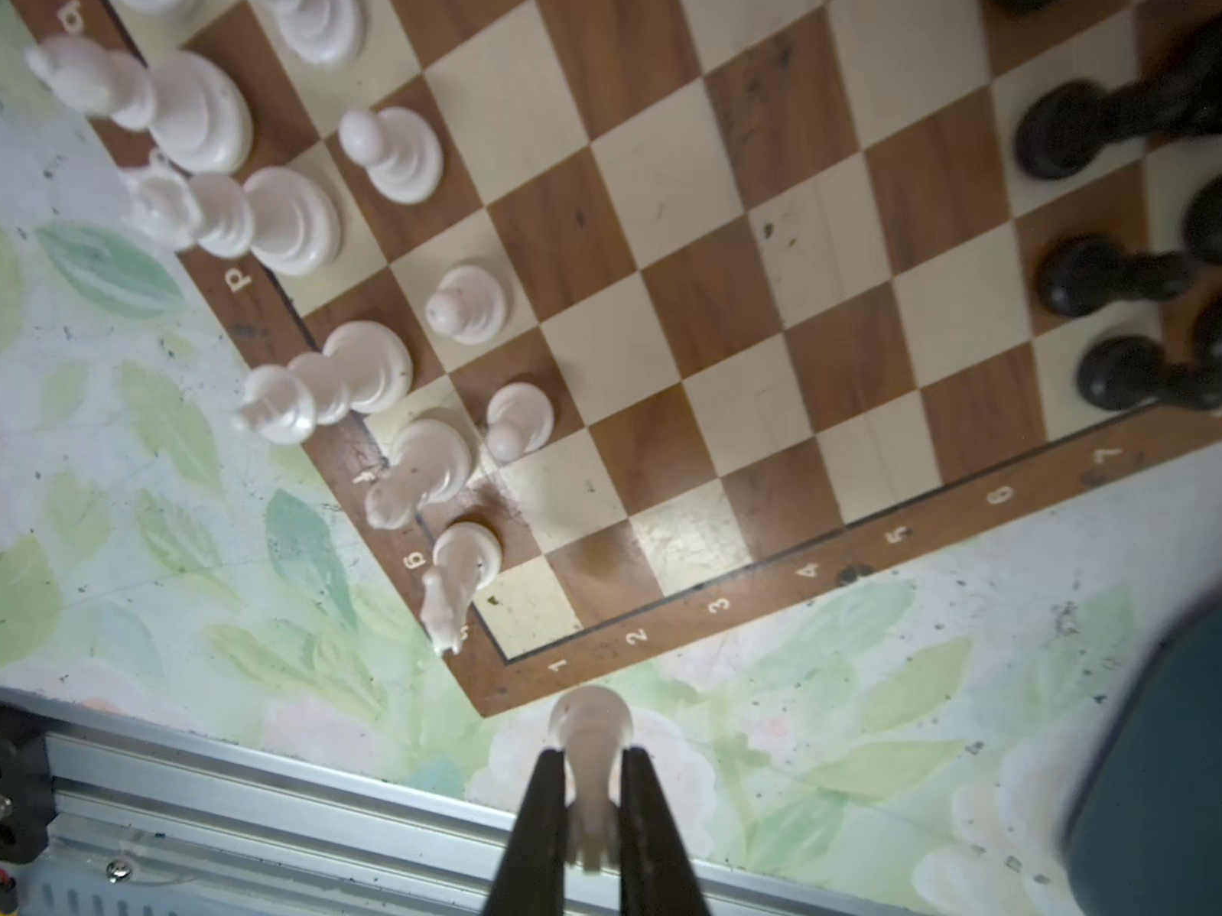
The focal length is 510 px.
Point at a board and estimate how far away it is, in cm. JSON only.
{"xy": [762, 229], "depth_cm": 11.2}
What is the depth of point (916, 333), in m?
0.118
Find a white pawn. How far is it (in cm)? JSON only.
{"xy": [390, 143], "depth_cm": 9.1}
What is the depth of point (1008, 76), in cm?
10.1
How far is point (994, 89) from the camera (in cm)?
10.2
